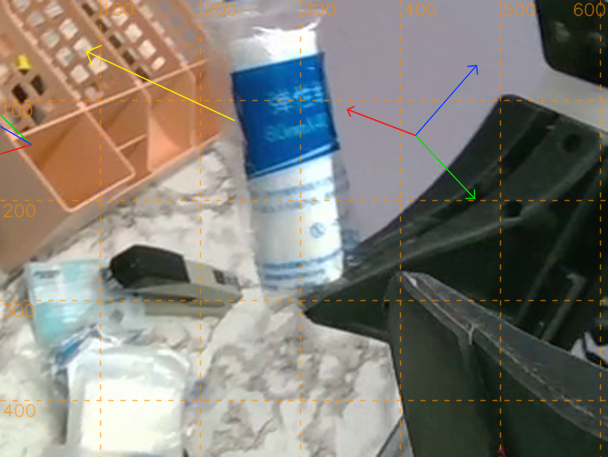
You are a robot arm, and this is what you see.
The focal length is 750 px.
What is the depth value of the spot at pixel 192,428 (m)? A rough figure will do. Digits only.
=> 0.58
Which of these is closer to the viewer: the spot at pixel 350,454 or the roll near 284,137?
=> roll near 284,137
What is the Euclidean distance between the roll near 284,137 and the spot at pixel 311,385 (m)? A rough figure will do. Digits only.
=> 0.51
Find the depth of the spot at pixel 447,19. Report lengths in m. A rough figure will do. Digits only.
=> 0.78
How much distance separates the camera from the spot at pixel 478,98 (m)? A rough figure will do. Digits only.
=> 0.79
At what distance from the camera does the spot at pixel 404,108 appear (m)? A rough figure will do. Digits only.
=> 0.82
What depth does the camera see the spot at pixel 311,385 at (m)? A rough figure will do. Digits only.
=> 0.72
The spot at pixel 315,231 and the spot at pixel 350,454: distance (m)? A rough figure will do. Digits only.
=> 0.50
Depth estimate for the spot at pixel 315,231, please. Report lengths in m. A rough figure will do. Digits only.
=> 0.25
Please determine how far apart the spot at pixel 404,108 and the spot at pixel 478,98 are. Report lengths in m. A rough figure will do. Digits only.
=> 0.08
